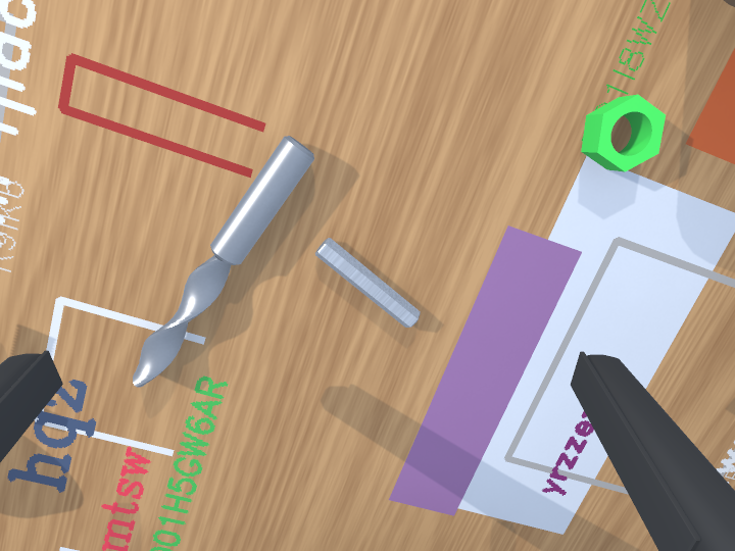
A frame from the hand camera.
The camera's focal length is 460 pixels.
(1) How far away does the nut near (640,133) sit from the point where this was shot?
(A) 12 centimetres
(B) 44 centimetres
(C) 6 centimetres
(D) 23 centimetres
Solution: A
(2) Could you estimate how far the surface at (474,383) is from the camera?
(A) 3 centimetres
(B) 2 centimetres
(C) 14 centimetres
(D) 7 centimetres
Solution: C
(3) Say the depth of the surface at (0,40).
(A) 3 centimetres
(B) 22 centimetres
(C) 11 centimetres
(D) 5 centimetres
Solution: C
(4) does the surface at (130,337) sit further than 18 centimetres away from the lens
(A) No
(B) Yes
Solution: A
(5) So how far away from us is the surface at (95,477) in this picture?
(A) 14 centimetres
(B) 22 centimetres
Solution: A
